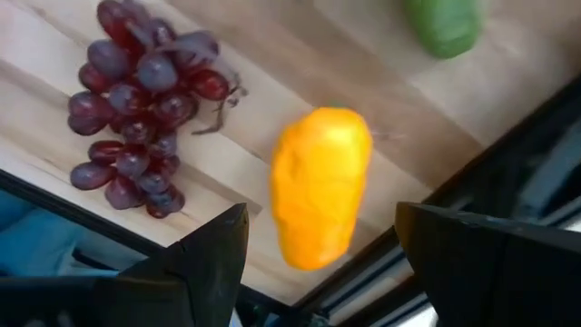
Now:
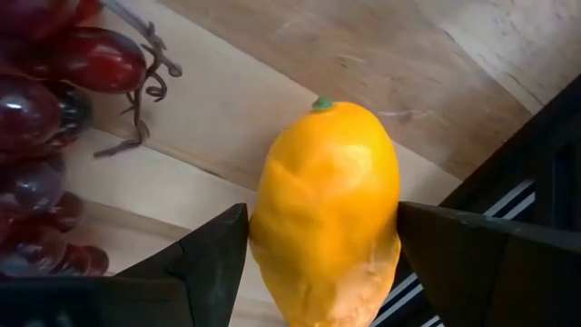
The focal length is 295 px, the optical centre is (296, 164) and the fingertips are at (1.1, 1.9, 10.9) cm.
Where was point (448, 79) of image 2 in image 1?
[416, 115]
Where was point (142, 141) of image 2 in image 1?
[218, 129]
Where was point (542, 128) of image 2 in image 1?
[490, 156]
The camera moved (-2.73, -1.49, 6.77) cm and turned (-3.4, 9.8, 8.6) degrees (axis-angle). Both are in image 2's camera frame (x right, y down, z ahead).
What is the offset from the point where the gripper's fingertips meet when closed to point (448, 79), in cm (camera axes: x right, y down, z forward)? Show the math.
Same point in image 1: (416, 115)
Lens distortion: small
Corrected for the turn = (416, 115) rotated by (3.4, -9.8, -8.6) degrees = (352, 87)
Parallax in x = 352 - 448 = -96 px
Pixels from centre = 352 - 296 = 56 px
Depth = (focal length · move right - pixels from centre · move ahead) / parallax = (295 · (-2.73) - 56 · 6.77) / (-96) = (-805.35 - 379.12) / (-96) = -1184.47 / (-96) = 12.3 cm
Right of the camera = (x - centre x) · depth / focal length = (448 - 296) · 12.3 / 295 = 6.3 cm
Down from the camera = (y - centre y) · depth / focal length = (79 - 164) · 12.3 / 295 = -3.5 cm
Offset = (right, down, depth) - fingertips = (6.3, -3.5, 12.3) - (1.1, 1.9, 10.9) = (5.2, -5.4, 1.4) cm
Would the fingertips close on that exact spot? no
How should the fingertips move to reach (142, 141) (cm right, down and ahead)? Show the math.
Same point in image 1: (218, 129)
Lens distortion: small
Corrected for the turn = (218, 129) rotated by (3.4, -9.8, -8.6) degrees = (154, 125)
Parallax in y = 125 - 141 = -16 px
Pixels from centre = 125 - 164 = -39 px
Depth = (focal length · move down - pixels from centre · move ahead) / parallax = (295 · (-1.49) - (-39) · 6.77) / (-16) = (-439.55 - (-264.03)) / (-16) = -175.52 / (-16) = 11.0 cm
Right of the camera = (x - centre x) · depth / focal length = (142 - 296) · 11.0 / 295 = -5.7 cm
Down from the camera = (y - centre y) · depth / focal length = (141 - 164) · 11.0 / 295 = -0.9 cm
Offset = (right, down, depth) - fingertips = (-5.7, -0.9, 11.0) - (1.1, 1.9, 10.9) = (-6.8, -2.8, 0.1) cm
Would the fingertips close on that exact spot? no
